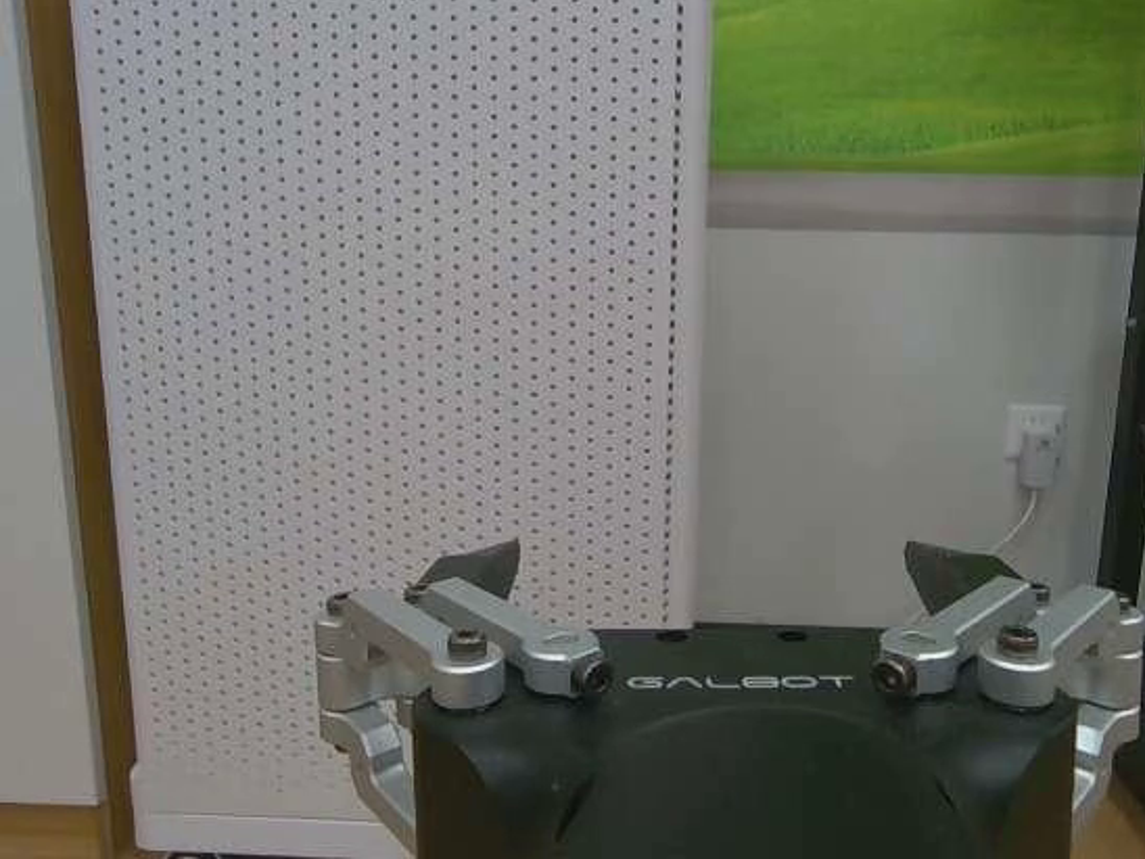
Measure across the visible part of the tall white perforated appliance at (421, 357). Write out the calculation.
Physical size ~ 54.4 cm
Edge pixels: (103, 357), (698, 357)
Apparent size = 698 - 103 = 595 px
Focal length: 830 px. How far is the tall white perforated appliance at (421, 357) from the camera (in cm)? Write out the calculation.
Depth = focal length * physical size / apparent size = 830 * 54.4 / 595 = 75.9 cm
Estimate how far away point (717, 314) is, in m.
1.23
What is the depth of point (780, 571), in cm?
131.6
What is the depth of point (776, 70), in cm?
118.5
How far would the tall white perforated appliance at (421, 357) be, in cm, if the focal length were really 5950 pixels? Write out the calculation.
Depth = focal length * physical size / apparent size = 5950 * 54.4 / 595 = 544.0 cm
